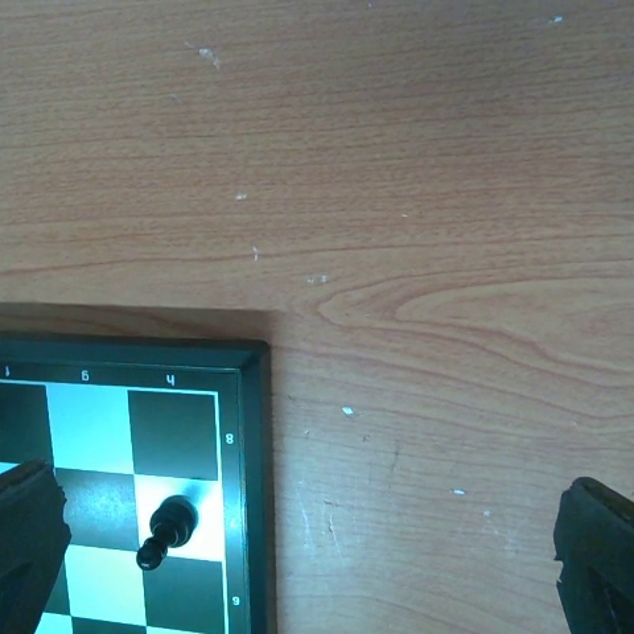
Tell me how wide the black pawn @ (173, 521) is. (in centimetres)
1.3
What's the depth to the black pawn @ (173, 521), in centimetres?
17.9
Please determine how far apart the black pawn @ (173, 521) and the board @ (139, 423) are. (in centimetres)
3.6
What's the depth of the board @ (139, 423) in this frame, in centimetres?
17.9
